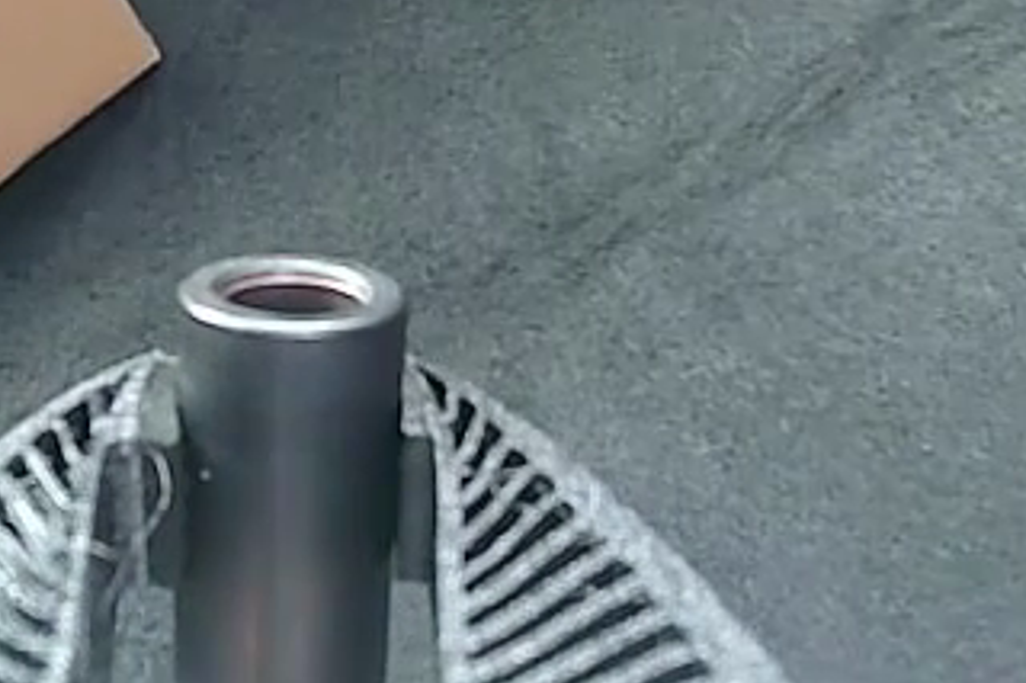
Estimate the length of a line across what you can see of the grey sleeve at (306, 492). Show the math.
True span ≈ 1.9 cm
Edges: (174, 492), (402, 492)
Apparent span = 402 - 174 = 228 px
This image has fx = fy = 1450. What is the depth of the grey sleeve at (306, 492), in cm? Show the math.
Depth = focal length * true span / apparent span = 1450 * 1.9 / 228 = 12.1 cm
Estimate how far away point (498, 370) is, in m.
0.224
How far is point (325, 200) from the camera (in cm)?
25.5
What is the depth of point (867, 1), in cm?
24.2
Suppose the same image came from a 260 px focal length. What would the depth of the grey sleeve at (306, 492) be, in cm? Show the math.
Depth = focal length * true span / apparent span = 260 * 1.9 / 228 = 2.2 cm
